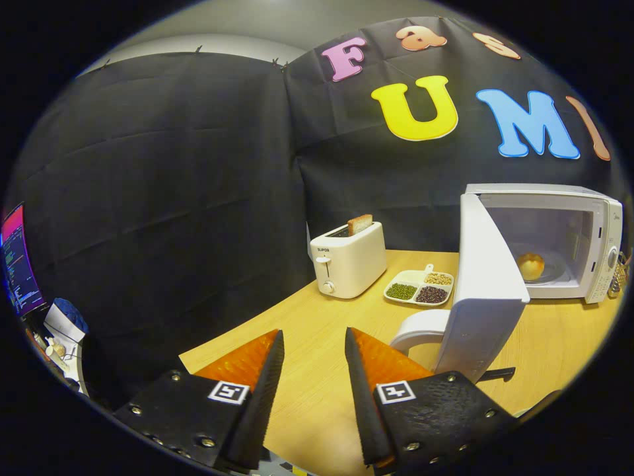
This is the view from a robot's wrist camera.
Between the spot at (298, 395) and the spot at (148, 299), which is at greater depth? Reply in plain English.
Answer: It's the spot at (148, 299).
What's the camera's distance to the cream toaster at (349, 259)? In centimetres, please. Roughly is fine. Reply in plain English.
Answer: Approximately 44 centimetres.
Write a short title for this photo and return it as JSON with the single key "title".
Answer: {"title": "Robot Gripper Facing a Kitchen Tabletop"}
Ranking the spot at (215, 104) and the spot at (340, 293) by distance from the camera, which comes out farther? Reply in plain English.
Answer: I think the spot at (215, 104).
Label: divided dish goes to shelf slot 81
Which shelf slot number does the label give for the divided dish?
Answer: The label gives shelf slot 81 for the divided dish.
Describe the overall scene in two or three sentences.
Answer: A gripper with orange and black fingers reaches over a light wooden table seen through a wide-angle lens. On the table are a white toaster with bread in it, a divided dish of small foods, and an open microwave with a round golden item inside. Behind them hangs a black cloth backdrop decorated with colourful letters.
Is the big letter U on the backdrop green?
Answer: No, the big letter U is yellow.
